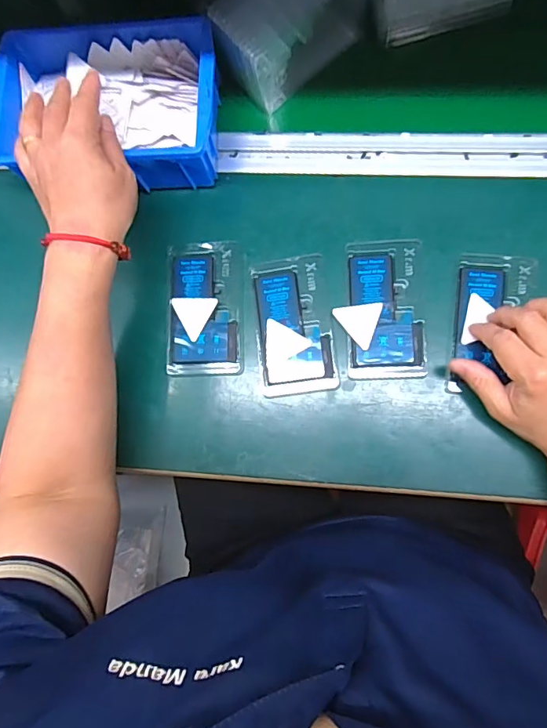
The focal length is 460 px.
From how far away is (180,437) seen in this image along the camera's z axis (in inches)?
17.14

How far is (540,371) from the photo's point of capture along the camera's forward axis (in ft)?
1.06

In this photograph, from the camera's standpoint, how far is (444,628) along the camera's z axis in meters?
0.25

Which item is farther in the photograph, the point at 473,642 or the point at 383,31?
the point at 383,31

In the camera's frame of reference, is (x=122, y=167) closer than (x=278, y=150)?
Yes

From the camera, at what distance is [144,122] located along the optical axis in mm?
442

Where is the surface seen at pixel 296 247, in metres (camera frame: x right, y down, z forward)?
(0.023, -0.109, 0.435)

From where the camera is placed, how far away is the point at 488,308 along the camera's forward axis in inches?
15.49

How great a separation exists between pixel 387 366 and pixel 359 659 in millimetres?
242

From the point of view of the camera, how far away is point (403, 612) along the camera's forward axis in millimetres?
258

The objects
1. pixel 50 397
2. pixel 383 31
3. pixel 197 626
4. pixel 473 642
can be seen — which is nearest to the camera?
pixel 473 642

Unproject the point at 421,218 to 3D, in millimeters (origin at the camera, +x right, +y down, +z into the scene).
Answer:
(140, -136, 426)

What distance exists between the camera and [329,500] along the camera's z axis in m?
0.54

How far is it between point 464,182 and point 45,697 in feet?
1.60

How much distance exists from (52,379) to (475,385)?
1.094ft

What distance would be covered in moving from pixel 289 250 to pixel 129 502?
2.899 feet

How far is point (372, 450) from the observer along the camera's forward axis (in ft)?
1.32

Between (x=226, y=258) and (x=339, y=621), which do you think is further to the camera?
(x=226, y=258)

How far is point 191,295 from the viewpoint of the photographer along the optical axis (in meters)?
0.44

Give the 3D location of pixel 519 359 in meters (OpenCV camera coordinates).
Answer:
(0.188, -0.003, 0.335)

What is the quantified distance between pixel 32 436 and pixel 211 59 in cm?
34.6

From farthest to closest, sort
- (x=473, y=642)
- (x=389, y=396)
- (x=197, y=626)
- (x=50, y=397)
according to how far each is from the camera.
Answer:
(x=389, y=396) → (x=50, y=397) → (x=197, y=626) → (x=473, y=642)

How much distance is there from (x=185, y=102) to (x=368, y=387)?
0.32 metres
